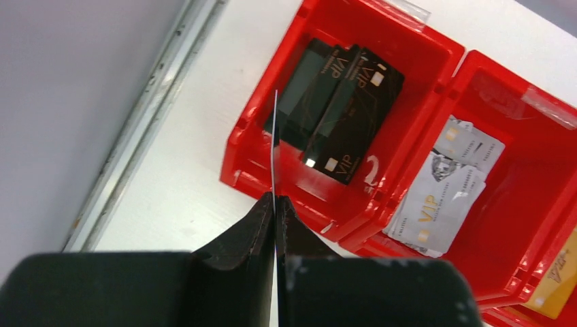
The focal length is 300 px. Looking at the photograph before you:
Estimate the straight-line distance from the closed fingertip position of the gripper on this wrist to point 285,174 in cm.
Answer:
12.7

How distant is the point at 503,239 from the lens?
237 millimetres

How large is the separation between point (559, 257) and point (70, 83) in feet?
1.48

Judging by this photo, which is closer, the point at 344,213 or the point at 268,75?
the point at 268,75

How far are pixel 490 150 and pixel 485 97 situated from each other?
0.07 m

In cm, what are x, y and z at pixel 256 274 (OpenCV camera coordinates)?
(-0.7, 2.6, 7.2)

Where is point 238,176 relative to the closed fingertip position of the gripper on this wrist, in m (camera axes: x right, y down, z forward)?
(-0.035, -0.010, 0.096)

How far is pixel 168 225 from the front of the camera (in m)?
0.30

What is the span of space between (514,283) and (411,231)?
0.08 m

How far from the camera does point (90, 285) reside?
3.1 centimetres

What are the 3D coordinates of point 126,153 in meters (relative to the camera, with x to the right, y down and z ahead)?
(-0.163, -0.014, 0.296)

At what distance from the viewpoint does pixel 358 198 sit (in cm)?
23.5

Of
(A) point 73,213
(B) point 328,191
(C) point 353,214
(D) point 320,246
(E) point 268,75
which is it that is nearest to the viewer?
(D) point 320,246

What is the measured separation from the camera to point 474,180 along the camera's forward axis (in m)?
0.27

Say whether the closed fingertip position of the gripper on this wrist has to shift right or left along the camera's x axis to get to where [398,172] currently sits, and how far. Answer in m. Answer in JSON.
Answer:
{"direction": "right", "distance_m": 0.086}

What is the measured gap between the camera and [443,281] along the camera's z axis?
0.03m

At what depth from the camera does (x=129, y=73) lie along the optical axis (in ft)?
0.92

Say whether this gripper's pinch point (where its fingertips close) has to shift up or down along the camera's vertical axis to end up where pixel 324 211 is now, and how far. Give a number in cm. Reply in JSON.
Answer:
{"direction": "down", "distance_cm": 2.1}

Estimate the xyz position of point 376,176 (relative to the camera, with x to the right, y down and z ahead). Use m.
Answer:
(0.068, 0.007, 0.224)

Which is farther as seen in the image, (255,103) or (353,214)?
(353,214)

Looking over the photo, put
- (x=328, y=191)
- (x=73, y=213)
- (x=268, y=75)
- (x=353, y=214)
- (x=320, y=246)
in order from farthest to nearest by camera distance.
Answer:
(x=73, y=213)
(x=328, y=191)
(x=353, y=214)
(x=268, y=75)
(x=320, y=246)

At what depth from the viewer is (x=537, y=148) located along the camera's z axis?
0.24 m

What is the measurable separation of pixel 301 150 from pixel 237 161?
68 mm

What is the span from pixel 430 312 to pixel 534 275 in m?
0.26

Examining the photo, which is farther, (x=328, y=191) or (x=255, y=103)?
(x=328, y=191)

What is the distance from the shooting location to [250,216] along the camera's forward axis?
0.356 ft

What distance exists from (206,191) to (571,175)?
30.0 centimetres
